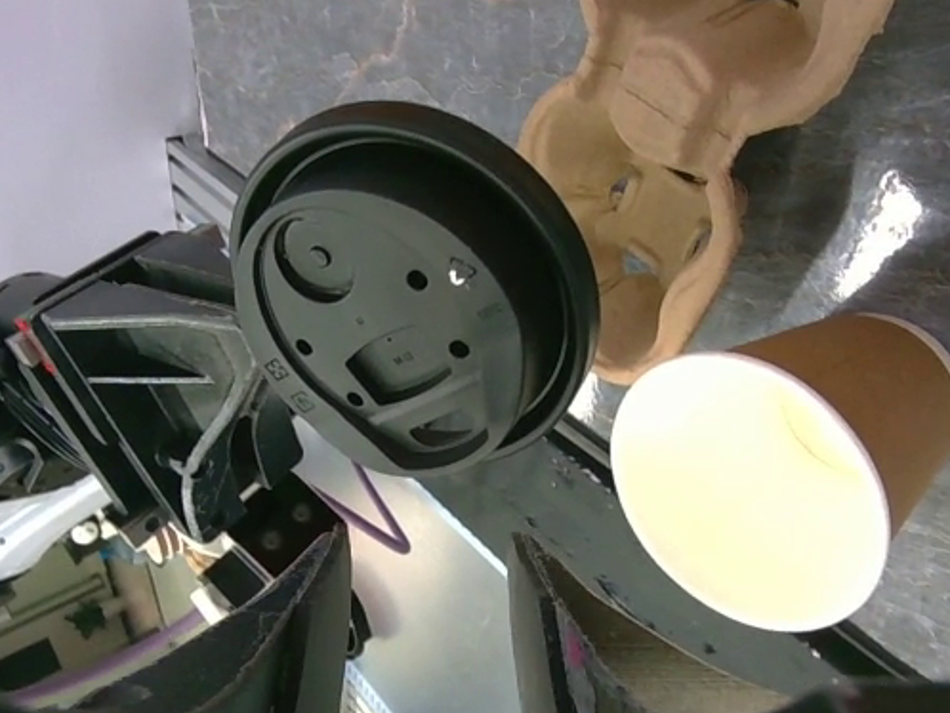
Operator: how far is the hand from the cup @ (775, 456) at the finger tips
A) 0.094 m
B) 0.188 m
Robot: B
